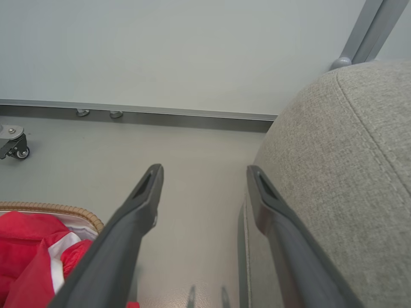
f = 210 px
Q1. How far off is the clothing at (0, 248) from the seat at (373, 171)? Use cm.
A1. 37.1 cm

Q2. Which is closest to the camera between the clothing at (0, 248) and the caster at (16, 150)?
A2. the clothing

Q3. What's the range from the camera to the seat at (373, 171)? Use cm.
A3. 12.4 cm

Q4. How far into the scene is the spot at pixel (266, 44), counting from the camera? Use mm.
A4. 418 mm

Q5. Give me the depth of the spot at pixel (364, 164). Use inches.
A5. 5.1 in

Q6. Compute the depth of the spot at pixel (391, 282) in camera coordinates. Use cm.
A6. 9.4 cm

